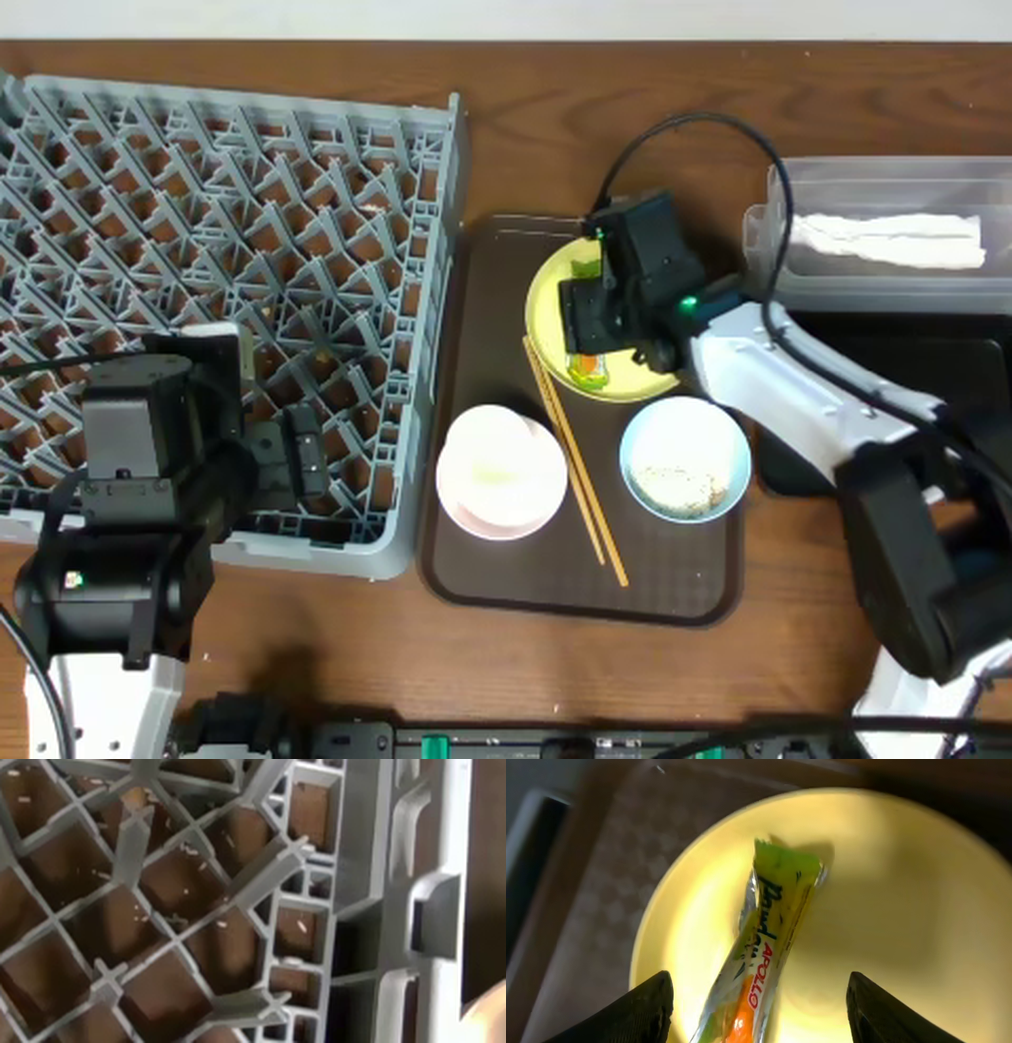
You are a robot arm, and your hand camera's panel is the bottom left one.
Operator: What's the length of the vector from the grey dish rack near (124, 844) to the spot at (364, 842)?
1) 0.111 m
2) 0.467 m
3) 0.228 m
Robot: 1
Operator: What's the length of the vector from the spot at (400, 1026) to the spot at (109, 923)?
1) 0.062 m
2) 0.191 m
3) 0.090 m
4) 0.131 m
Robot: 4
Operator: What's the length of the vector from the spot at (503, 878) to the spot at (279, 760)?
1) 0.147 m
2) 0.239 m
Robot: 1
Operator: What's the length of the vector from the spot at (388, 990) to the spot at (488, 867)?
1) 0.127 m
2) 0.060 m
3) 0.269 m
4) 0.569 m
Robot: 1
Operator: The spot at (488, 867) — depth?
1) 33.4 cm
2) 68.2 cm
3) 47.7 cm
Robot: 1
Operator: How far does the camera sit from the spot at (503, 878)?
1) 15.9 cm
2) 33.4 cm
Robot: 2
